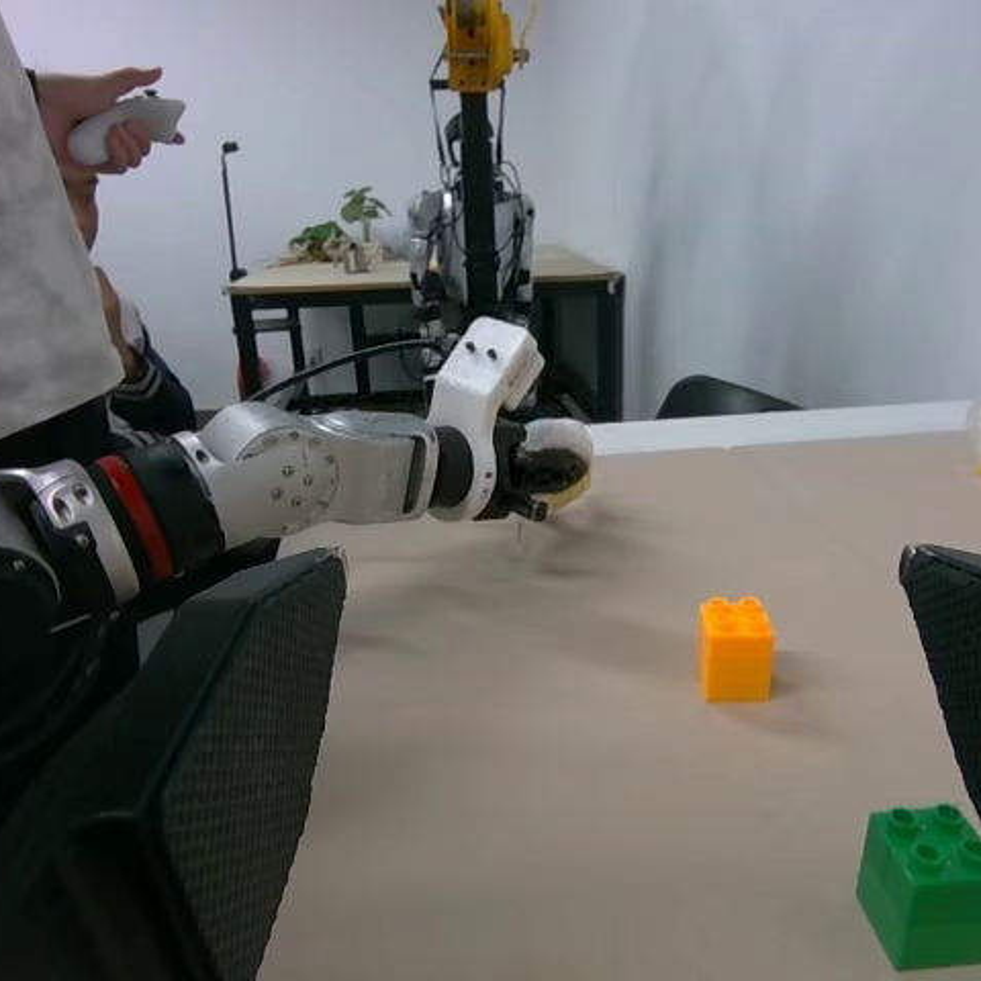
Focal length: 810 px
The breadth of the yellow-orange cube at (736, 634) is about 3 centimetres.
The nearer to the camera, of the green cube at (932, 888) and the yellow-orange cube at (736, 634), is the green cube.
